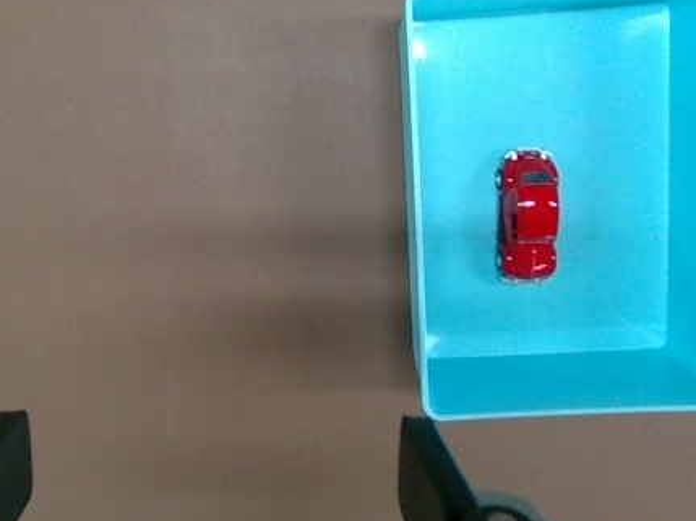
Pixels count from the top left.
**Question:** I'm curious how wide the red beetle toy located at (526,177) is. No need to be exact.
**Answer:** 2 inches

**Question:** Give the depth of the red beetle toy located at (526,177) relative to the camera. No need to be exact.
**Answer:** 20 inches

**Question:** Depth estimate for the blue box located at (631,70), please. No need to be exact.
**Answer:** 20 inches

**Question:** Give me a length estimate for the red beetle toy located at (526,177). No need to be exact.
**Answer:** 4 inches

